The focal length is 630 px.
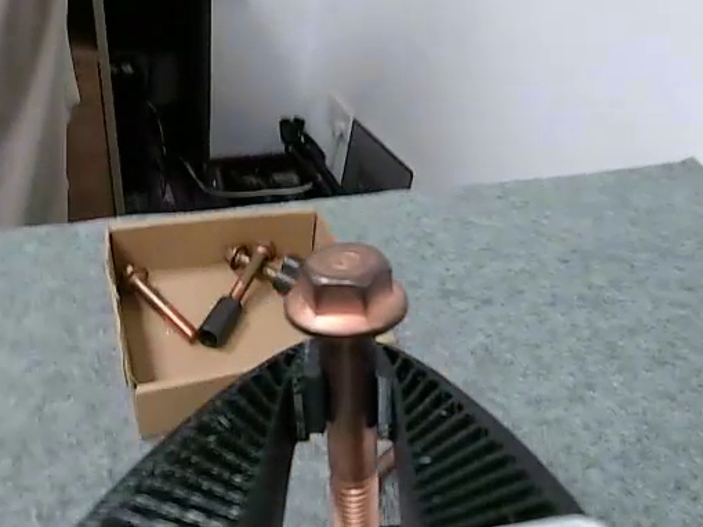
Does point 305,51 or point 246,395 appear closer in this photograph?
point 246,395

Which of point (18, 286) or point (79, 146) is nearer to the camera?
point (18, 286)

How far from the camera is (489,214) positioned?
615mm

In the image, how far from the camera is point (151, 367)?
0.423 meters

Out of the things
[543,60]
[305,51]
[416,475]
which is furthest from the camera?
[305,51]

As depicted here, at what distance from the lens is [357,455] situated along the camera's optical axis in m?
0.133

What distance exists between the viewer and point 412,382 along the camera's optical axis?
112 mm

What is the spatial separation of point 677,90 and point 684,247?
306 mm

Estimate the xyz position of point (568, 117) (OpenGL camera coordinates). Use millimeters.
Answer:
(341, 229, -975)

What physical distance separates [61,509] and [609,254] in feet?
1.543

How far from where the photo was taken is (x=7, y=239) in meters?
0.546

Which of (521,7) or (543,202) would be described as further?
(521,7)

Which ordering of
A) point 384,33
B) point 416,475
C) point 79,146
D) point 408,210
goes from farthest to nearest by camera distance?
point 384,33, point 79,146, point 408,210, point 416,475

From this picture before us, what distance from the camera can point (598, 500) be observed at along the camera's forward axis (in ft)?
1.177

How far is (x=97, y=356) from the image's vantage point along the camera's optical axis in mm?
436

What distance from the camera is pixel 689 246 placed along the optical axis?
585mm

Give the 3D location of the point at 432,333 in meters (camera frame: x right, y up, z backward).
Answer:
(0.061, -0.052, -0.470)

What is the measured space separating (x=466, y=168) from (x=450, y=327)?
2.778ft

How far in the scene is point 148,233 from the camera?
18.67 inches

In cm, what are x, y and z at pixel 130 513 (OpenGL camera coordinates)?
(-2.9, -3.3, -8.5)

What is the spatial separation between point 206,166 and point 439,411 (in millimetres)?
1962

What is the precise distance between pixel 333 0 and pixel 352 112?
315mm

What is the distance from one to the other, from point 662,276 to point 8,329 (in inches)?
20.60
